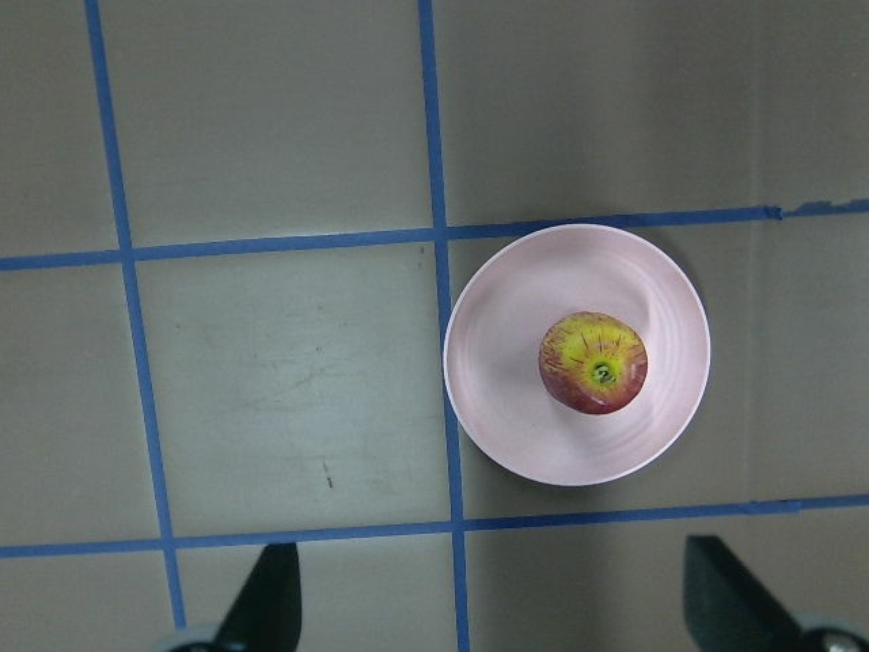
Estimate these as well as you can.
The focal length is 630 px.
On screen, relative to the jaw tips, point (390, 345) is higher.
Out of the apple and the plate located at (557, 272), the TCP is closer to the apple.
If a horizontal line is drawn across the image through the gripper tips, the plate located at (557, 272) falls above it.
